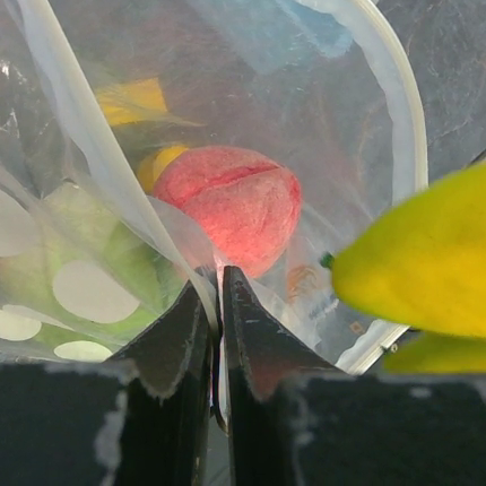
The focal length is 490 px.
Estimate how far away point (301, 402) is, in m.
0.032
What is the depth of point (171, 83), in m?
0.360
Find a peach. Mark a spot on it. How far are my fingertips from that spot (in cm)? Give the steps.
Where the fingertips would meet: at (218, 277), depth ~ 14.9 cm
Peach: at (232, 189), depth ~ 21.9 cm
Forward = object depth - fingertip depth = 21.9 - 14.9 = 7.0 cm
Right of the fingertips ~ 0.5 cm
Down from the fingertips ~ -3.1 cm
Straight-line distance = sqrt(forward**2 + right**2 + down**2) = sqrt(7.0**2 + 0.5**2 + (-3.1)**2) = 7.7 cm
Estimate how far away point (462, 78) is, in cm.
53.9
